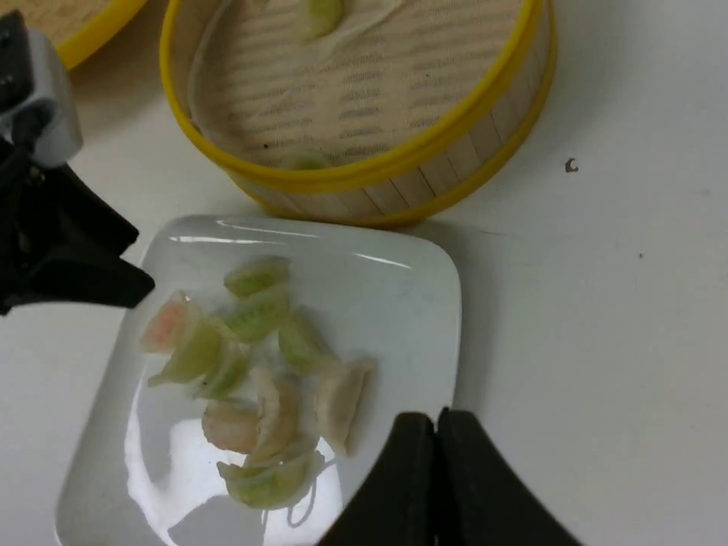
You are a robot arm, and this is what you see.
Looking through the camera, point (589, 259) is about 397mm away.
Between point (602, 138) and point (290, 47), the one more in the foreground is point (602, 138).
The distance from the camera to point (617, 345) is 374mm.
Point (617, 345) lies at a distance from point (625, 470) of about 67mm.
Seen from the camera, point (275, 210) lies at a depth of 481mm.
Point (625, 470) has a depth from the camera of 349mm.
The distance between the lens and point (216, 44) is 525mm.
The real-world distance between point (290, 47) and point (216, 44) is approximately 61mm.
